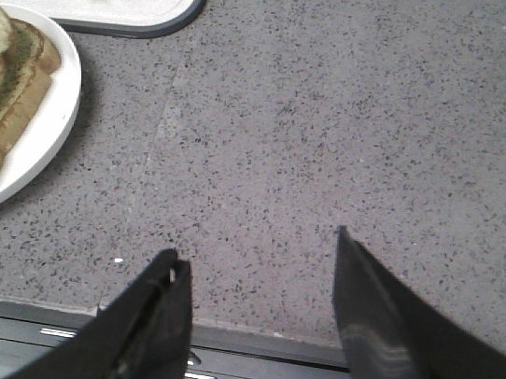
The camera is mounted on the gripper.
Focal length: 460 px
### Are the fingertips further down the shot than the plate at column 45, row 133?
Yes.

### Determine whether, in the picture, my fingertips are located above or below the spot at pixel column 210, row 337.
In the picture, the fingertips are above the spot at pixel column 210, row 337.

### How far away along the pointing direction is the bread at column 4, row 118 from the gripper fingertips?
The bread at column 4, row 118: 17.7 centimetres.

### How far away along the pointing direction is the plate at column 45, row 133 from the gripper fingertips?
The plate at column 45, row 133: 18.4 centimetres.

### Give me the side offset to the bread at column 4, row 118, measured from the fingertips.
Something like 15.7 centimetres left.

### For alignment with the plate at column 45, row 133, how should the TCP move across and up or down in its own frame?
Move the gripper 13.6 centimetres left and 2.2 centimetres down.

